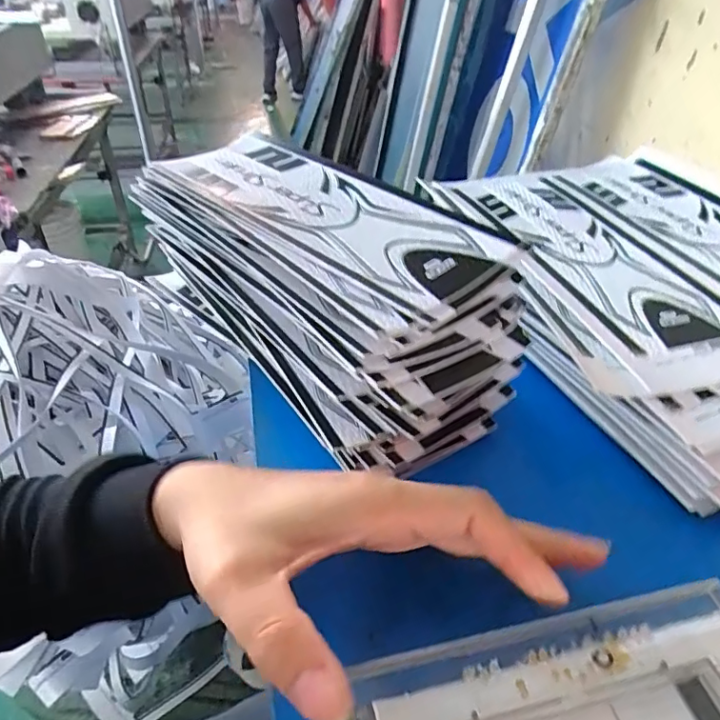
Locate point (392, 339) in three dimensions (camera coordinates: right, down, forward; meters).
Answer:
(0.016, -0.010, 0.258)

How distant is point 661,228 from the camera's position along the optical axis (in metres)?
0.462

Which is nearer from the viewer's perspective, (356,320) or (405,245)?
(356,320)

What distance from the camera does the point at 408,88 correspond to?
221.5 centimetres

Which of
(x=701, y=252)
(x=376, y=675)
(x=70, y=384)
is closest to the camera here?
(x=376, y=675)

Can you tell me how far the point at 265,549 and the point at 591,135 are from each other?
5.409 feet

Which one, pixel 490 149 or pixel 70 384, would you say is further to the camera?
pixel 490 149

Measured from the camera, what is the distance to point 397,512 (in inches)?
7.92

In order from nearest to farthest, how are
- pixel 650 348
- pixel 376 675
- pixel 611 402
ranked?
pixel 376 675 → pixel 611 402 → pixel 650 348

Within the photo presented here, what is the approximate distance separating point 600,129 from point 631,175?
112.3 centimetres

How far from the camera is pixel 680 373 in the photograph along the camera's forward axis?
1.034 ft

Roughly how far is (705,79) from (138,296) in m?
1.246

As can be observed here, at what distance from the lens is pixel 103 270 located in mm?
738

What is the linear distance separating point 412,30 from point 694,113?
142.4cm

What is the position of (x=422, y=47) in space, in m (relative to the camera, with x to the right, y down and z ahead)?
(0.257, -1.286, 2.228)

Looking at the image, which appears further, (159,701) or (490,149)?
(490,149)

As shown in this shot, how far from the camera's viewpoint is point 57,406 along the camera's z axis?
1.744 feet

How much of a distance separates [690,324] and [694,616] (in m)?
0.205

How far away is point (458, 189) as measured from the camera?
0.531 m

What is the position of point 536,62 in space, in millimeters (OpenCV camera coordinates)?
(505, -850, 1548)

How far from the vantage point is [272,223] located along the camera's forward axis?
33.8 centimetres

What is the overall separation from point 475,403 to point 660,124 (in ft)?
4.274

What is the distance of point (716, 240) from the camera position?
17.48 inches
